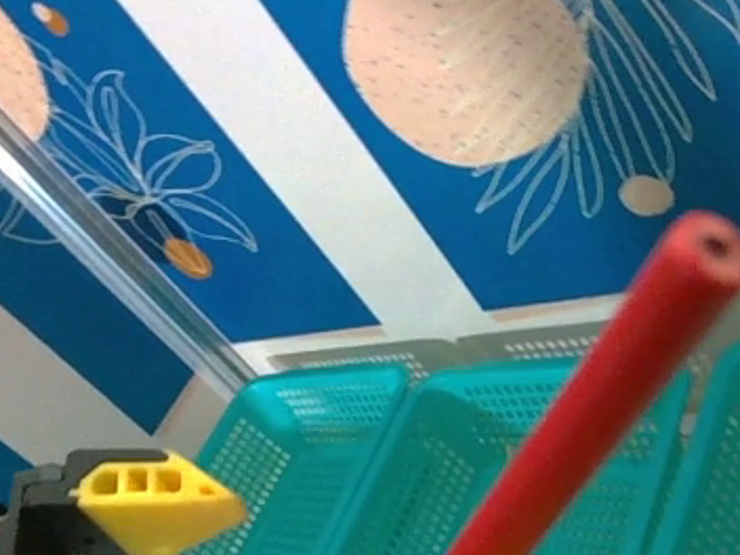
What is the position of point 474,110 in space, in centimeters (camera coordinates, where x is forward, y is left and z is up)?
(58.9, -7.2, 11.5)

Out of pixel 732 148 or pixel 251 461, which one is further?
pixel 251 461

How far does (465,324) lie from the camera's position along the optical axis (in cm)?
77.3

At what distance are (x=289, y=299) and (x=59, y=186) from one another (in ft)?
0.89

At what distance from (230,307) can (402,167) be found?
35.9cm

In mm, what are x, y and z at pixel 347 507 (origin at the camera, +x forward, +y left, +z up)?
(685, 19, -195)

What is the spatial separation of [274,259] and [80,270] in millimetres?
241

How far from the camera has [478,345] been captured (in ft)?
2.58

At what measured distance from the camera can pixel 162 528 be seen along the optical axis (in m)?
0.32

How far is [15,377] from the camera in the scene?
841 millimetres

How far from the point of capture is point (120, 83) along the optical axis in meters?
0.73

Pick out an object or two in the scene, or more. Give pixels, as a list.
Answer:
- red cable (556,459)

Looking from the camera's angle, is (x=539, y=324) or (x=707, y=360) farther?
(x=539, y=324)

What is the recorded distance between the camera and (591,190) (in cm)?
59.5

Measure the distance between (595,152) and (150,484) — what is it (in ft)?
1.27

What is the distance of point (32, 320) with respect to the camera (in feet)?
2.83

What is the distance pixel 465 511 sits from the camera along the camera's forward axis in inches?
29.03

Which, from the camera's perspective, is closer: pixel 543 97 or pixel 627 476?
pixel 543 97
